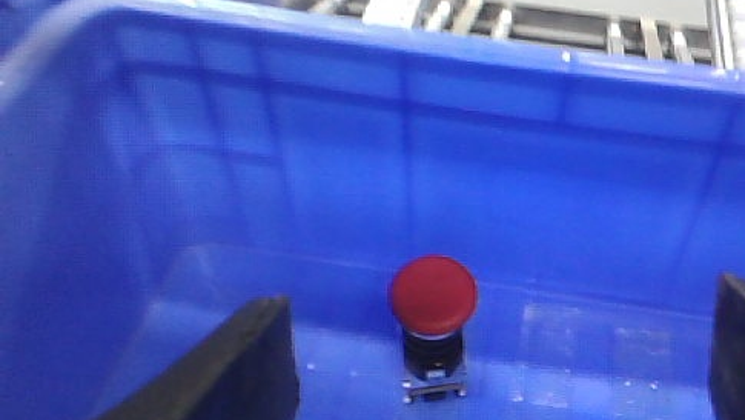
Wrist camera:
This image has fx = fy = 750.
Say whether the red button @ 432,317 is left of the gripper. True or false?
true

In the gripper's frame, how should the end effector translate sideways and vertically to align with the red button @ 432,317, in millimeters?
left: 27 millimeters, then down: 114 millimeters

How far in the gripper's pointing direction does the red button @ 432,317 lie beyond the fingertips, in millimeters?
approximately 178 millimeters

